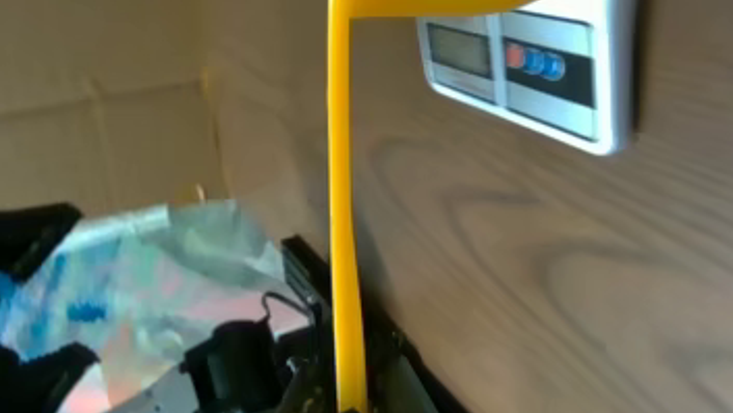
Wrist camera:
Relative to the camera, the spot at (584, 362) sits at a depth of 375 mm.
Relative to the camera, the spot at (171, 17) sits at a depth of 1006 mm.
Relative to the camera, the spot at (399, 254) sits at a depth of 559 mm.
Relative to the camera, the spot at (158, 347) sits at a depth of 1203 mm.
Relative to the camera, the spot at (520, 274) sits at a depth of 410 mm.
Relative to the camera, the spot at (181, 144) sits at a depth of 1085 mm.
